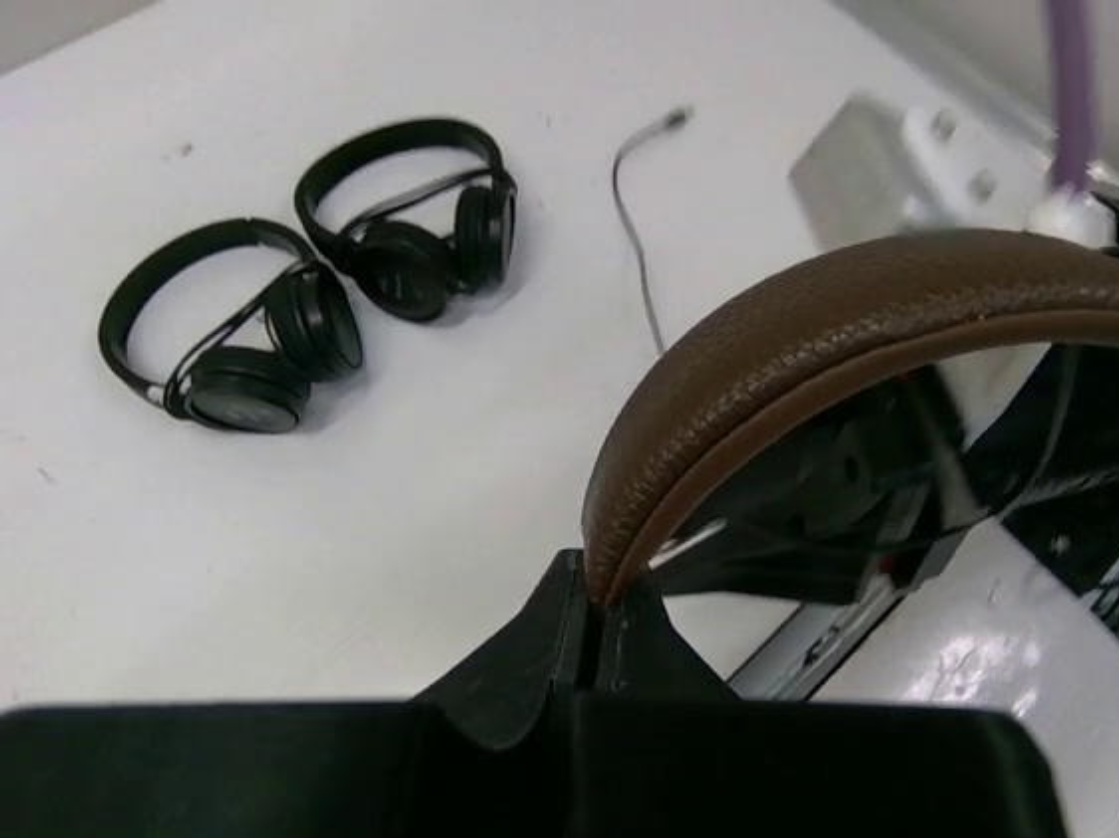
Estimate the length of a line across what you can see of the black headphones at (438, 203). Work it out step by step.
Physical span ≈ 13.2 cm
Edges: (332, 262), (503, 168)
Span in the image = √((503 − 332)² + (262 − 168)²) = 195 px
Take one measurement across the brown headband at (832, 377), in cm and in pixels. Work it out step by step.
Physical span ≈ 7.4 cm
Edges: (591, 483), (1107, 258)
Span in the image = √((1107 − 591)² + (483 − 258)²) = 563 px
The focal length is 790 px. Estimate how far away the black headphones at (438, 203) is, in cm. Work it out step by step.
Depth = focal length × physical span / span in the image = 790 × 13.2 / 195 = 53.5 cm
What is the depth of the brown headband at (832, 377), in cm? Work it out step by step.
Depth = focal length × physical span / span in the image = 790 × 7.4 / 563 = 10.4 cm
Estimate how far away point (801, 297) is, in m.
0.10
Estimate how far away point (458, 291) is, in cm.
52.1
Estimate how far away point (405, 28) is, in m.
0.64
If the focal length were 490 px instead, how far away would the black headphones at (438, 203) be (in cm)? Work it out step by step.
Depth = focal length × physical span / span in the image = 490 × 13.2 / 195 = 33.2 cm
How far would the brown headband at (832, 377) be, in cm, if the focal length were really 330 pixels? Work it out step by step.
Depth = focal length × physical span / span in the image = 330 × 7.4 / 563 = 4.3 cm
